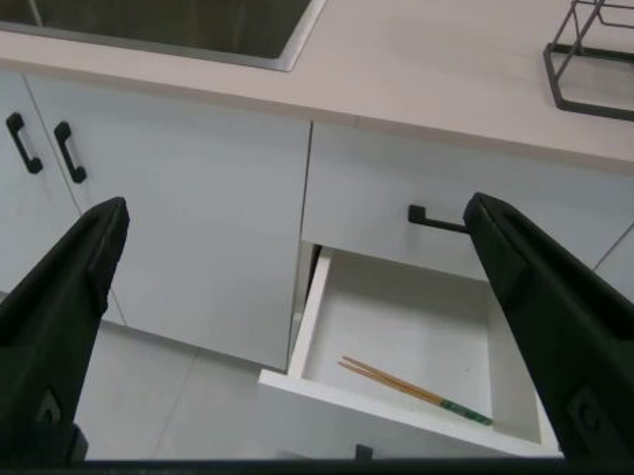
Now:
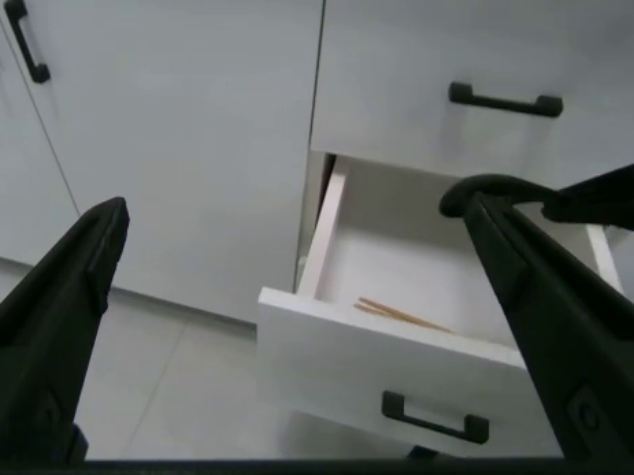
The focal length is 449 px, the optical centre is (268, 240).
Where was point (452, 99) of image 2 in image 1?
[410, 219]
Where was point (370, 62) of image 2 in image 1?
[347, 187]
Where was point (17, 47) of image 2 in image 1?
[61, 156]
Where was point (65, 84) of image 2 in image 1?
[99, 183]
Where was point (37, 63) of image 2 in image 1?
[76, 166]
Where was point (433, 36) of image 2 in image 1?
[395, 174]
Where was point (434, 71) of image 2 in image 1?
[397, 194]
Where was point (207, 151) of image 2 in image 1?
[216, 236]
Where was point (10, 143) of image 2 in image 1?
[48, 218]
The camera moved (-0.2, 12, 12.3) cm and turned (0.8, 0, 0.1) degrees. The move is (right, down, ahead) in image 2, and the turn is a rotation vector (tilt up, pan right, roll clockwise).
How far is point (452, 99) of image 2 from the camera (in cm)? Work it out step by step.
In image 1: (410, 219)
Lens distortion: small
Without the rotation = (410, 219) rotated by (-0.8, 0, -0.1) degrees = (410, 225)
Disparity in y = 225 - 99 = 126 px
Pixels from centre = 225 - 240 = -15 px
Depth = (focal length · move down - pixels from centre · move ahead) / disparity = (449 · 12 - (-15) · 12.3) / 126 = (5388 - (-184.5)) / 126 = 5572.5 / 126 = 44.2 cm
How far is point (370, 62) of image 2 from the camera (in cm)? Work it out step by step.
In image 1: (347, 187)
Lens distortion: small
Without the rotation = (347, 187) rotated by (-0.8, 0, -0.1) degrees = (347, 193)
Disparity in y = 193 - 62 = 131 px
Pixels from centre = 193 - 240 = -47 px
Depth = (focal length · move down - pixels from centre · move ahead) / disparity = (449 · 12 - (-47) · 12.3) / 131 = (5388 - (-578.1)) / 131 = 5966.1 / 131 = 45.5 cm
